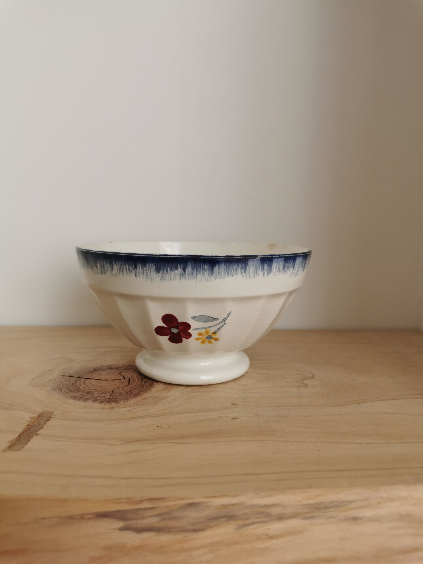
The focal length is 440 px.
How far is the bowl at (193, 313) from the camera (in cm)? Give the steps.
Endpoints: (77, 255), (311, 255)
Actual span ≈ 15.9 cm
Span in the image = 311 - 77 = 234 px
Distance from the camera = focal length * actual span / span in the image = 440 * 15.9 / 234 = 29.9 cm
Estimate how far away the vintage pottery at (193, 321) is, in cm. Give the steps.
Endpoints: (77, 257), (310, 257)
Actual span ≈ 15.9 cm
Span in the image = 310 - 77 = 233 px
Distance from the camera = focal length * actual span / span in the image = 440 * 15.9 / 233 = 30.0 cm
